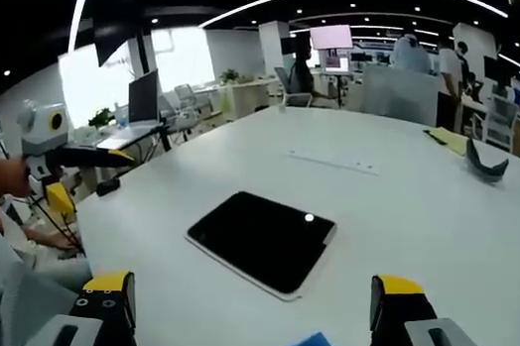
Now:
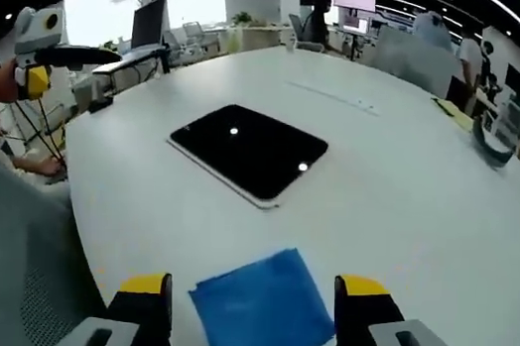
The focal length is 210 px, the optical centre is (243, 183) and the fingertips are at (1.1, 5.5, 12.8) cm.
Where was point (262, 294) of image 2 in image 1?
out of view
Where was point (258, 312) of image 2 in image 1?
out of view
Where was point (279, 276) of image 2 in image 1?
out of view
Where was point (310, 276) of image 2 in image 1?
out of view
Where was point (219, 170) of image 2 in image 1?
[241, 268]
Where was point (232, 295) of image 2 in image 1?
out of view
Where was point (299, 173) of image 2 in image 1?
[314, 261]
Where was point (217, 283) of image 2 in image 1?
out of view
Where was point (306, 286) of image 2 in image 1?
out of view
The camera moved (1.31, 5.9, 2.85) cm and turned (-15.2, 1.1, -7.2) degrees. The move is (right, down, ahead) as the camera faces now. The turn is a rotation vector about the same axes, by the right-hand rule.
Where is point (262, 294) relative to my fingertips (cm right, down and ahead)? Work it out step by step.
Same point in image 1: out of view, so can't triangulate
Estimated depth ~ 15.2 cm
Right of the camera ~ 1.5 cm
Down from the camera ~ 9.0 cm
From the fingertips = (right, down, depth) - fingertips = (1.5, 9.0, 15.2) - (1.1, 5.5, 12.8) = (0.4, 3.5, 2.4) cm
If I closed now, would that point be between the fingertips? no
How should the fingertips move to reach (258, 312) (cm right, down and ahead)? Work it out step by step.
Same point in image 1: out of view, so can't triangulate
Estimated depth ~ 14.2 cm
Right of the camera ~ 1.2 cm
Down from the camera ~ 10.2 cm
From the fingertips = (right, down, depth) - fingertips = (1.2, 10.2, 14.2) - (1.1, 5.5, 12.8) = (0.1, 4.7, 1.4) cm
If I closed now, would that point be between the fingertips? no
